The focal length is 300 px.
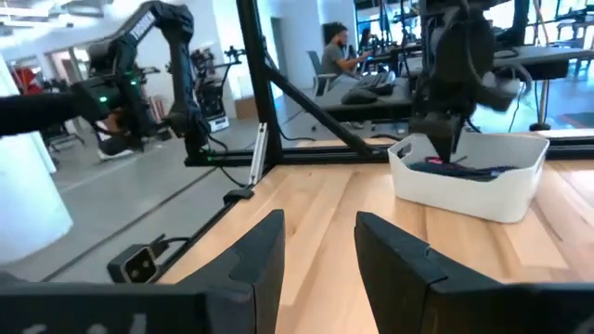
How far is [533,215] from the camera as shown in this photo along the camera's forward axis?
0.401 meters

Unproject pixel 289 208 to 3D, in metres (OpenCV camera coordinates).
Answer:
(-0.010, 0.067, 0.521)

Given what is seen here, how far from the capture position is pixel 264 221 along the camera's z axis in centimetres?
9.5

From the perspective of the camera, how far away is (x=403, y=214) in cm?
45.0

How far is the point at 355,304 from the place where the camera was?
1.017 feet

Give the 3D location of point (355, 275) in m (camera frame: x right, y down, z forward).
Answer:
(0.071, 0.123, 0.350)

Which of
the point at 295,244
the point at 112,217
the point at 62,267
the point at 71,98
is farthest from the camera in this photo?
the point at 112,217

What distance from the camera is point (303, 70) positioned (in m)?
5.265

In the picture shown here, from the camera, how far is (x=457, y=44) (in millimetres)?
333

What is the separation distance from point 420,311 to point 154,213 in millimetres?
2855

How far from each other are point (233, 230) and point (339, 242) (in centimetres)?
17.3

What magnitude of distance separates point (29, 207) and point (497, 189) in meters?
2.946

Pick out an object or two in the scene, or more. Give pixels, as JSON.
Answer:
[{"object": "white bin", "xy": [469, 176]}]

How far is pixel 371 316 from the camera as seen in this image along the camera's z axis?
0.293m

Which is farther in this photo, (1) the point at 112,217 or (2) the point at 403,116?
(1) the point at 112,217

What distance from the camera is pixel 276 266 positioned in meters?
0.083

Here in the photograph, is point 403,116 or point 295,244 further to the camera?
point 403,116

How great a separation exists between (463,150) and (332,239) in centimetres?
28.6
